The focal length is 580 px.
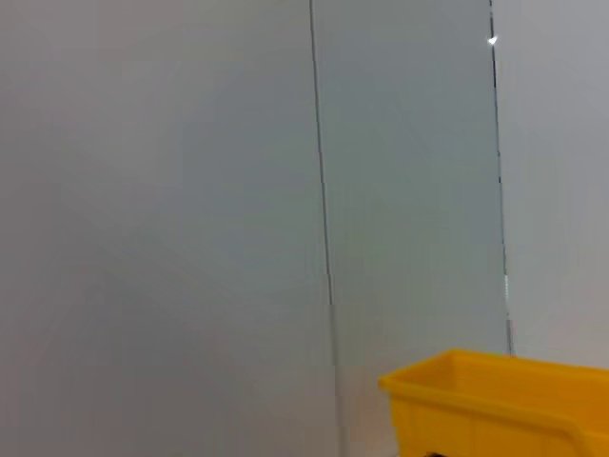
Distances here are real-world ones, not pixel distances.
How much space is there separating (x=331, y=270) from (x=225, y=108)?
19.8cm

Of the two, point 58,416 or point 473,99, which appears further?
point 473,99

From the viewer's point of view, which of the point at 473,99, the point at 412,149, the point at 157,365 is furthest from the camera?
the point at 473,99

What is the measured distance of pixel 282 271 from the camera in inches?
21.35

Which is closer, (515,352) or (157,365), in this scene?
(157,365)

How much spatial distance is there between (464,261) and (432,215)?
100 millimetres

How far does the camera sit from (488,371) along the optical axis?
60.4cm

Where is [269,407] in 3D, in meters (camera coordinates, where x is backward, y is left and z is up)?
(-0.530, 0.026, -0.160)

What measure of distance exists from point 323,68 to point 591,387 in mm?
396

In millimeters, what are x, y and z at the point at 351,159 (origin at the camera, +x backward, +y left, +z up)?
(-615, -57, 76)

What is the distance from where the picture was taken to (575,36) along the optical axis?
2.562 ft

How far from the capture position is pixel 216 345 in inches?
19.23

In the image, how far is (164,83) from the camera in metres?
0.454

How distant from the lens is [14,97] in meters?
0.377

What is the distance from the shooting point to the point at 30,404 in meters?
0.385

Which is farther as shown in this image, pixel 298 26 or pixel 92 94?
pixel 298 26

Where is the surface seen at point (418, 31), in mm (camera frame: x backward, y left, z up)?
(-710, -146, 242)

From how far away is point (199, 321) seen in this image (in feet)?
1.565

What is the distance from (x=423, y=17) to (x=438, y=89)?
88 millimetres

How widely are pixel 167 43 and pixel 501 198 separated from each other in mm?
582

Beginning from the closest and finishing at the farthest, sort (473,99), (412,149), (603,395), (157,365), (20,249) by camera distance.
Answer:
(20,249), (157,365), (603,395), (412,149), (473,99)

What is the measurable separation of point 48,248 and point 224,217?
0.486 feet

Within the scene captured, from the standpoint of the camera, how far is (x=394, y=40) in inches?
26.56
